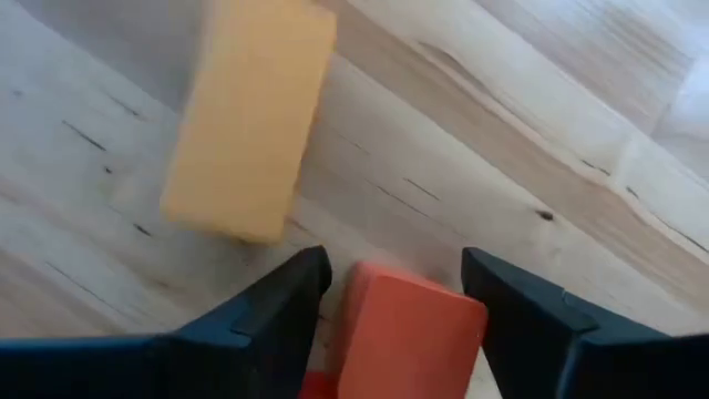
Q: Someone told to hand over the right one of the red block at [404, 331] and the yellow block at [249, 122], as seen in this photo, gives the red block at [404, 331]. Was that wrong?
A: No
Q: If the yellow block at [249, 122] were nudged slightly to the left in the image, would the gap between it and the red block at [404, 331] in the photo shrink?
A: No
